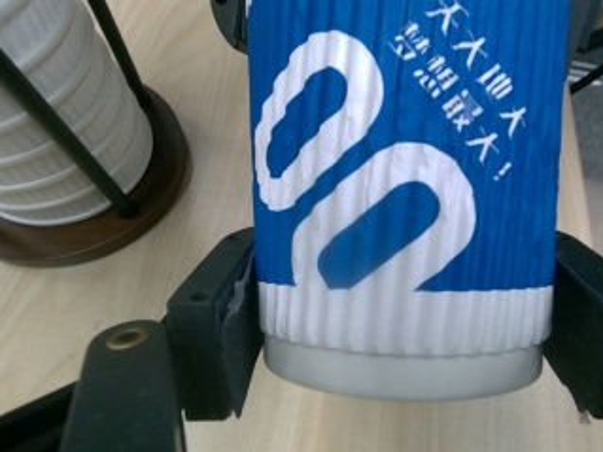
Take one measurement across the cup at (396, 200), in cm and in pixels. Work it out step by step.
Real size ~ 5.2 cm
Opposite edges: (254, 200), (554, 200)
Size in pixels = 554 - 254 = 300 px
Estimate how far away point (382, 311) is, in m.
0.063
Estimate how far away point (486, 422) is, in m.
0.173
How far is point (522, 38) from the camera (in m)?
0.061
